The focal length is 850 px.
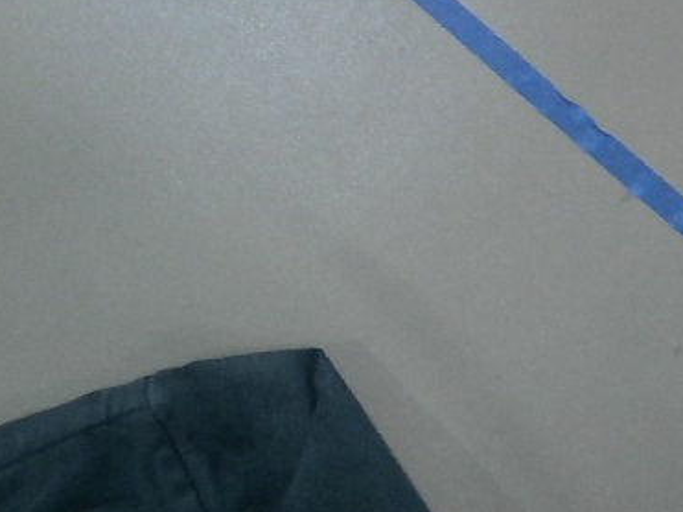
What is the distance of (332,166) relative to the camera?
287 mm

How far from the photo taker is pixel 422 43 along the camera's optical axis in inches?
11.28

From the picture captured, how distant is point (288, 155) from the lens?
28.9 cm

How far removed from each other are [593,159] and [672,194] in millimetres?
28

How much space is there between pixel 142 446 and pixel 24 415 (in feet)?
0.142

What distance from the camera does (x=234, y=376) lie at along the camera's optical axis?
0.912 ft

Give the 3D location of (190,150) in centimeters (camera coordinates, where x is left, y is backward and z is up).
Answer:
(5.1, -29.5, 3.6)

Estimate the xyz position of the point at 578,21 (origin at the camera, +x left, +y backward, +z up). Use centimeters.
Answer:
(-8.0, -27.9, 7.9)

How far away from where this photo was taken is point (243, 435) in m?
0.276

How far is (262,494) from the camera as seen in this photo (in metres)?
0.270

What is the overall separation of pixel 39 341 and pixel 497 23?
0.616 feet

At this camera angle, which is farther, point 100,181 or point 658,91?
point 100,181

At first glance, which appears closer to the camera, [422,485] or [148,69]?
[422,485]

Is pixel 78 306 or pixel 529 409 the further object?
pixel 78 306

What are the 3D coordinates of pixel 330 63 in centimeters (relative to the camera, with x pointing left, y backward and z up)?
(0.4, -29.1, 6.6)

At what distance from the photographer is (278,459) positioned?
27.1cm

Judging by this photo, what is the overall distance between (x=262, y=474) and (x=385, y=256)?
79 mm

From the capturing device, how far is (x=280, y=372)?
0.907ft

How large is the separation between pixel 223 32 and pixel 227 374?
0.118 meters

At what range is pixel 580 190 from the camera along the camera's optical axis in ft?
0.896

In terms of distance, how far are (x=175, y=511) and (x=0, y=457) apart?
0.061m
